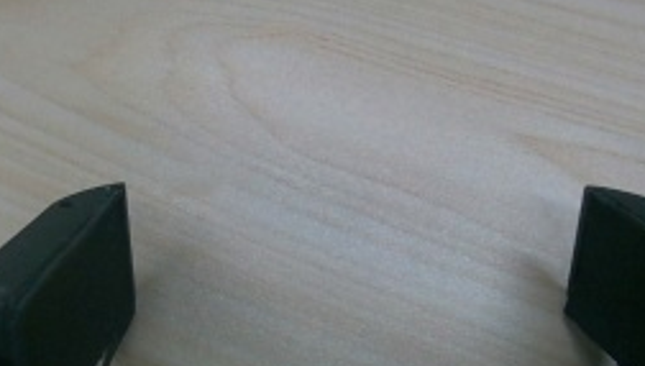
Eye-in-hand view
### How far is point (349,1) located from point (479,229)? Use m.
My estimate is 0.067 m.

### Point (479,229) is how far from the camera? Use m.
The depth is 0.112 m.

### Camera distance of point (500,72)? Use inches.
Looks like 5.1 in.

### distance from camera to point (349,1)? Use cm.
Somewhere near 14.0 cm.

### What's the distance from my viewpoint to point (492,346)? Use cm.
10.1 cm or so.

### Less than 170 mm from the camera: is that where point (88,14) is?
Yes

